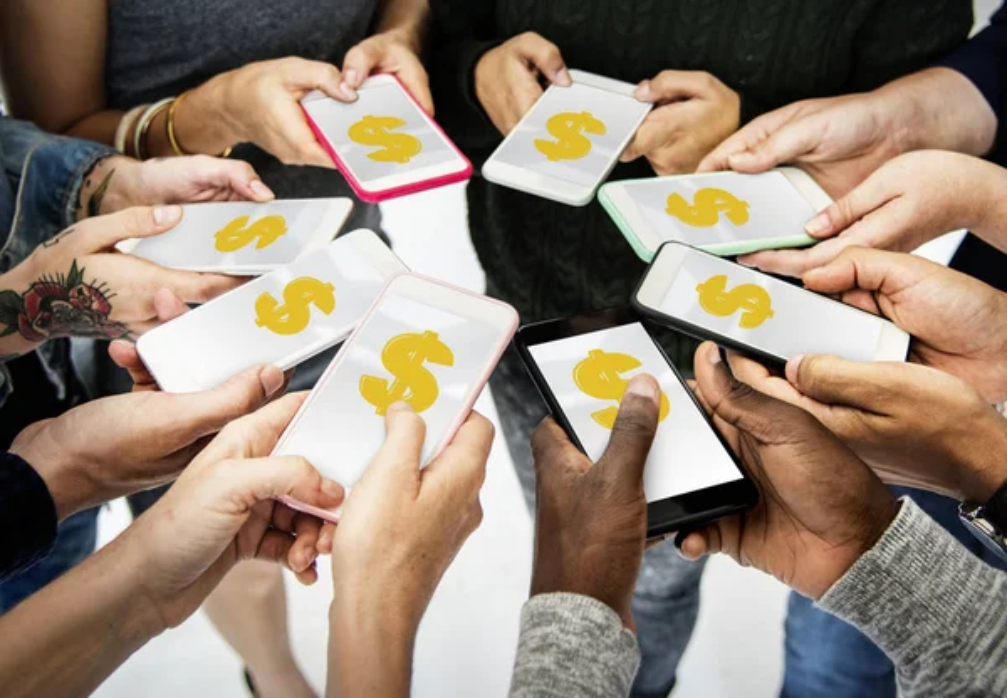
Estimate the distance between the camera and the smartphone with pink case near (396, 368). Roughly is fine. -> 51 cm
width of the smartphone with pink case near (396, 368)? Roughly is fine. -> 7 cm
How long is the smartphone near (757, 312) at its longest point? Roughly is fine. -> 14 cm
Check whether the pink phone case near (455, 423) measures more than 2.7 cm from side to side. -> yes
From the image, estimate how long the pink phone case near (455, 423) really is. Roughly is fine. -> 13 cm
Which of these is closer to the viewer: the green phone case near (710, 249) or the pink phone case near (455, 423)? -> the pink phone case
